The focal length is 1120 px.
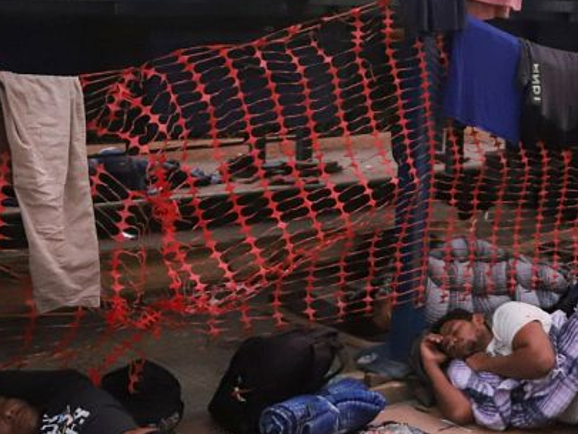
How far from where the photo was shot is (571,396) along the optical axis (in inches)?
201

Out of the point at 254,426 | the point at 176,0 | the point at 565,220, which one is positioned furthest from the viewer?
the point at 565,220

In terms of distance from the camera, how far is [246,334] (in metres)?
6.84

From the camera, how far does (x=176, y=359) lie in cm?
640

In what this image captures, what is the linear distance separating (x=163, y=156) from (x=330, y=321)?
8.00 feet

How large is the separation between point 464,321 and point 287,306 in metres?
2.00

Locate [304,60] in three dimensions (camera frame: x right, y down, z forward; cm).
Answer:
(10, -87, 645)

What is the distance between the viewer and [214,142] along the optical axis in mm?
5359

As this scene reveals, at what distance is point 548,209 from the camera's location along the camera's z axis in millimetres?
8501

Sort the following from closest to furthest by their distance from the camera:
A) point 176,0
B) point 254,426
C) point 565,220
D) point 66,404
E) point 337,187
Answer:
point 66,404, point 254,426, point 176,0, point 565,220, point 337,187

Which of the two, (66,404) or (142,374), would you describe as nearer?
(66,404)

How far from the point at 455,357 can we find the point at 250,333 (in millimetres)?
1749

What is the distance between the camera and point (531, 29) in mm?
9282

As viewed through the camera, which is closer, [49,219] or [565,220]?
[49,219]

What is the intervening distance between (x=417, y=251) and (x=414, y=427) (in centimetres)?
97

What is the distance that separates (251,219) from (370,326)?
1987 mm

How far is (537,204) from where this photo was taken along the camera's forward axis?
8.87 metres

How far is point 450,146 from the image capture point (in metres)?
8.88

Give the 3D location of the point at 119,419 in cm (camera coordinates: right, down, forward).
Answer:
(-59, 72, 408)

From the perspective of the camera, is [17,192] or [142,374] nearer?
[17,192]

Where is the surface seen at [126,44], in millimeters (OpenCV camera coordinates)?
(-905, -980, 6826)

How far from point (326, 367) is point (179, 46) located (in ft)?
8.07

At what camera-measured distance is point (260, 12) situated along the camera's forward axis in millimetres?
6546
